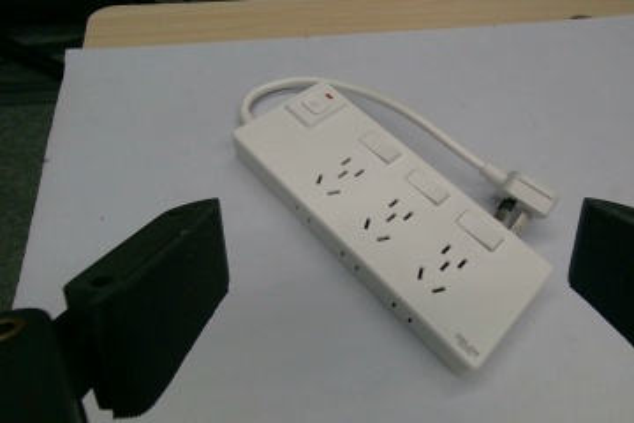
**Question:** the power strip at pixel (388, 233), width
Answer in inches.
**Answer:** 3.5 in

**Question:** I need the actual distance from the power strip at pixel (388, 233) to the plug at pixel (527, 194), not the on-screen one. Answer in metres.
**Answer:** 0.096 m

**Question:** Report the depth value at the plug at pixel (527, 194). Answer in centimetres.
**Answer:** 25.0 cm

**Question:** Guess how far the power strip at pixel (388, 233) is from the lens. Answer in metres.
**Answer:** 0.233 m

